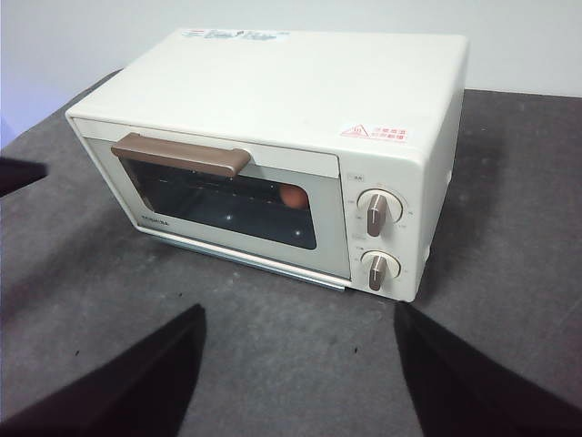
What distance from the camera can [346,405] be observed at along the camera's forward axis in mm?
368

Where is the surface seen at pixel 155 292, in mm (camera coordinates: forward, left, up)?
(492, 171, -90)

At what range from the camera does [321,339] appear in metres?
0.417

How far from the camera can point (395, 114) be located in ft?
1.060

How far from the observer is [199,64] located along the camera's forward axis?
1.448 ft

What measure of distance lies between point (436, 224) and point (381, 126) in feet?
0.665

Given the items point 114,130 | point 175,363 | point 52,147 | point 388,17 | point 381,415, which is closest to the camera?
point 175,363

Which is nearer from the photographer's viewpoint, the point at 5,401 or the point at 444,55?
the point at 444,55

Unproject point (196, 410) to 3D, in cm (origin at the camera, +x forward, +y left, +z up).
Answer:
(38.5, 9.5, -18.0)

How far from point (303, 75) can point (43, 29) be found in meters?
0.807

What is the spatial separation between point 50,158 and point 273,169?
581 mm

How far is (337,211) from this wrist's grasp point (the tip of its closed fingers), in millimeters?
234

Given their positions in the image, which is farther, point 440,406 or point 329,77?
point 329,77

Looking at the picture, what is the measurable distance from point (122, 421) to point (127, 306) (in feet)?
1.455

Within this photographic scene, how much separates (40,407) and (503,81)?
75.7 cm

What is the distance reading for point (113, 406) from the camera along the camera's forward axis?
7.3 cm

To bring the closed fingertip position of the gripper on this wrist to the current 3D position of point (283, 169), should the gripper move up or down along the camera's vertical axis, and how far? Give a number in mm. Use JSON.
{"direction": "up", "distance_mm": 70}

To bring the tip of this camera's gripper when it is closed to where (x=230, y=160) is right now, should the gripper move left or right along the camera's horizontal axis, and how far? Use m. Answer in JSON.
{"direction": "left", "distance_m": 0.056}

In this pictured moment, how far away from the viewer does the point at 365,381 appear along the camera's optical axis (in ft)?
1.252

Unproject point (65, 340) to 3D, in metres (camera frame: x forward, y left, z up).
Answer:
(0.461, 0.260, -0.137)

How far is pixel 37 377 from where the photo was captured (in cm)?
43.3

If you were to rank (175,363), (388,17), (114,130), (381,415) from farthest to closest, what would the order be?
(388,17) → (114,130) → (381,415) → (175,363)

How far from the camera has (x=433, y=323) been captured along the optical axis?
0.104 m

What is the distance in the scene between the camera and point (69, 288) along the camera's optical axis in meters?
0.516

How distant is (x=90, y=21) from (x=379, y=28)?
23.50 inches

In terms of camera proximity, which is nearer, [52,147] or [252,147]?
[252,147]

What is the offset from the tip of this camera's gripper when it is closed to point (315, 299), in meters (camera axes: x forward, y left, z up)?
(0.328, -0.018, -0.061)
